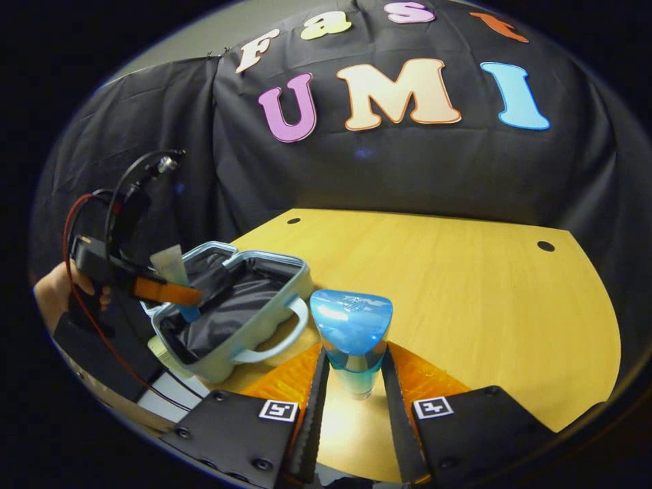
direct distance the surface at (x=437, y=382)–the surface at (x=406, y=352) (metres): 0.04
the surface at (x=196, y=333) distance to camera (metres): 0.37
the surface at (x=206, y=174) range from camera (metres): 0.96
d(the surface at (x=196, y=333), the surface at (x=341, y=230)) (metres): 0.54
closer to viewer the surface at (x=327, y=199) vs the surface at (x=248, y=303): surface at (x=248, y=303)
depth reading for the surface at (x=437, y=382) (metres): 0.08
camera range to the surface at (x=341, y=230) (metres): 0.70
